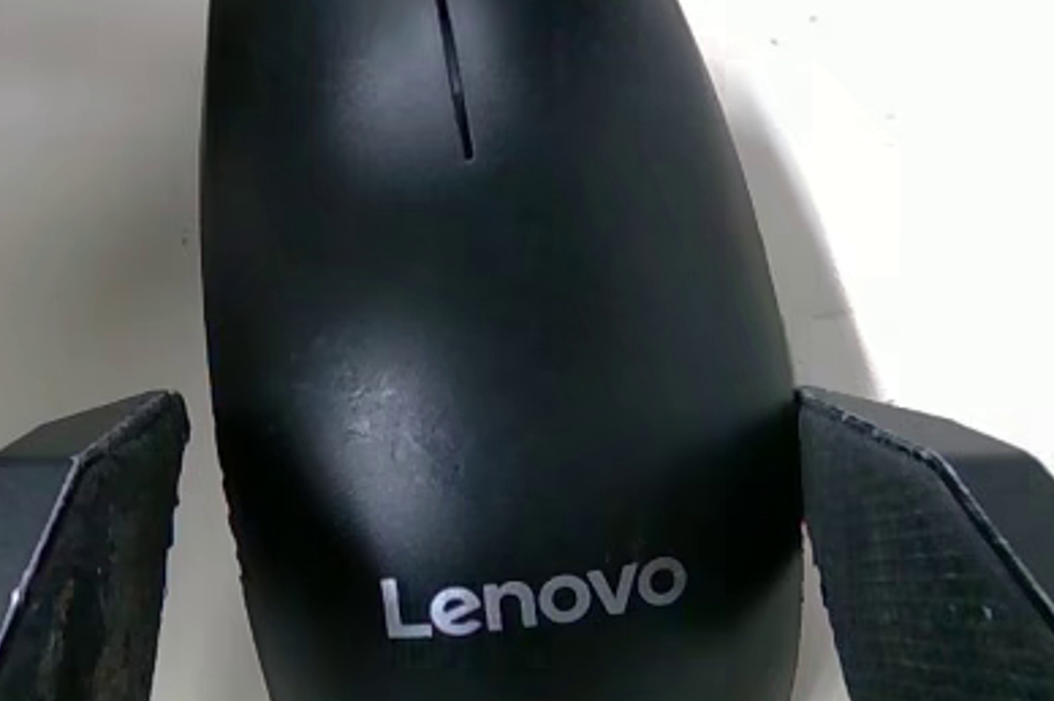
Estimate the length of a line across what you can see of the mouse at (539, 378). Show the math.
Actual size ≈ 5.9 cm
Opposite edges: (212, 408), (788, 356)
Size in pixels = sqrt((788 - 212)^2 + (408 - 356)^2) = 578 px
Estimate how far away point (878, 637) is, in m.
0.085
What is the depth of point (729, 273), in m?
0.107
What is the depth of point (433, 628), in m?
0.091
